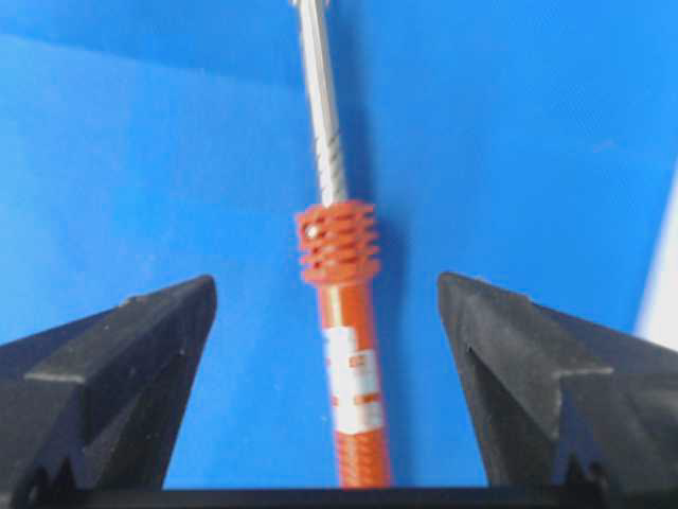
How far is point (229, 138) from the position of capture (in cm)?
21.7

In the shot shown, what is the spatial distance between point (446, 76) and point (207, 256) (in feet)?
0.305

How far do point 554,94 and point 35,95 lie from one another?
16.4cm

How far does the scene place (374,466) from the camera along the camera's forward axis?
0.192 metres

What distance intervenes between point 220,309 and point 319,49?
86 mm

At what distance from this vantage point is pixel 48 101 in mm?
223

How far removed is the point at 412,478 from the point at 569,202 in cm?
9.7

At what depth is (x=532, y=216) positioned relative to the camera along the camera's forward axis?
20.9 centimetres

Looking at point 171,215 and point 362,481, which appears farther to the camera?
point 171,215

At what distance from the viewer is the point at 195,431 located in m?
0.218

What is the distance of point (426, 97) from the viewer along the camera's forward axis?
0.693 ft

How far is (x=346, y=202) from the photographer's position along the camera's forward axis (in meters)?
0.198

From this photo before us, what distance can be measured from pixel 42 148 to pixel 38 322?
57 mm

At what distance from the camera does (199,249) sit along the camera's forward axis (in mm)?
220

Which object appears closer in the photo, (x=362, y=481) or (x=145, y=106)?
(x=362, y=481)

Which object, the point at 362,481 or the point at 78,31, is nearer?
the point at 362,481

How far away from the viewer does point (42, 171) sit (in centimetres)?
22.4

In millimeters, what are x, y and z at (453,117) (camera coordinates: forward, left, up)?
(211, -36, 45)

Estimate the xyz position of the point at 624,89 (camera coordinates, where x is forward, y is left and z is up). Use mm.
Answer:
(205, -87, 52)

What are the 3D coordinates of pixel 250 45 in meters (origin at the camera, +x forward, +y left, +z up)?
(0.215, 0.026, 0.069)
